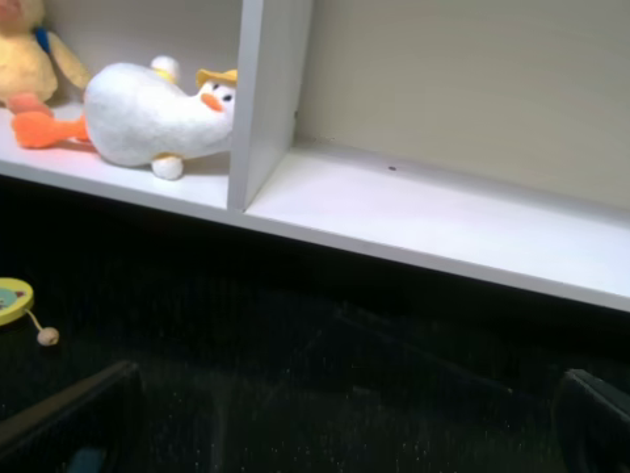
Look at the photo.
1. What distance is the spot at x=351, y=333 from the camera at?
36.0 centimetres
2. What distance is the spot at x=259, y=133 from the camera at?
31.2 centimetres
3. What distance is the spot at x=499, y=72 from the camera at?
42.2 centimetres
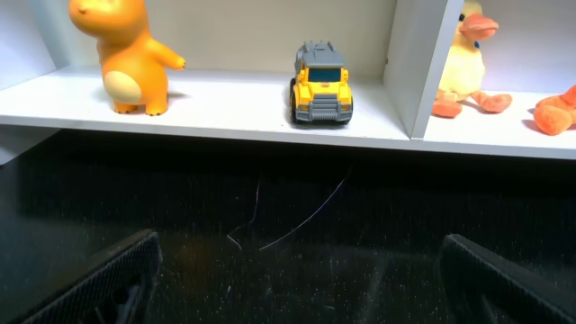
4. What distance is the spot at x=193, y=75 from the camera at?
45.6 centimetres
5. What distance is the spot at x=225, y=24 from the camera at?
43.4 centimetres
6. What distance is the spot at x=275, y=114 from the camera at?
33.4 centimetres
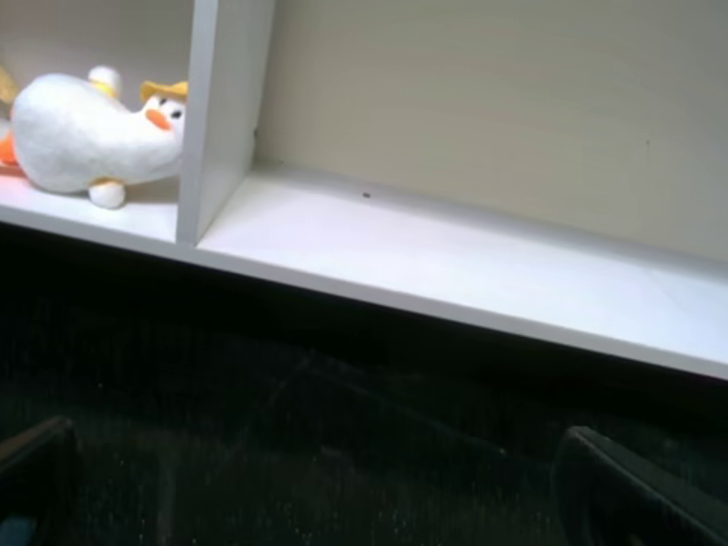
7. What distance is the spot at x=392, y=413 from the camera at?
35.3 centimetres
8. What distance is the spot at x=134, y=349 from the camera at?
34.2 centimetres
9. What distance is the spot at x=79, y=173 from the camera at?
30.3 centimetres
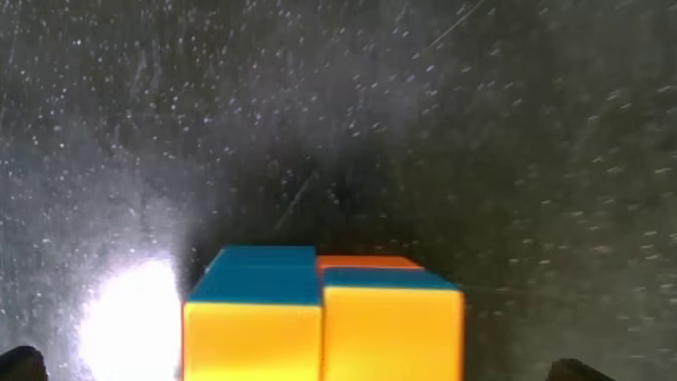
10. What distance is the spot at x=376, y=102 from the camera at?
14.3 centimetres
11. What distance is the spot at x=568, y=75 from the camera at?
14.5 centimetres
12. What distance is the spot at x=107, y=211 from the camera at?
14.1 centimetres
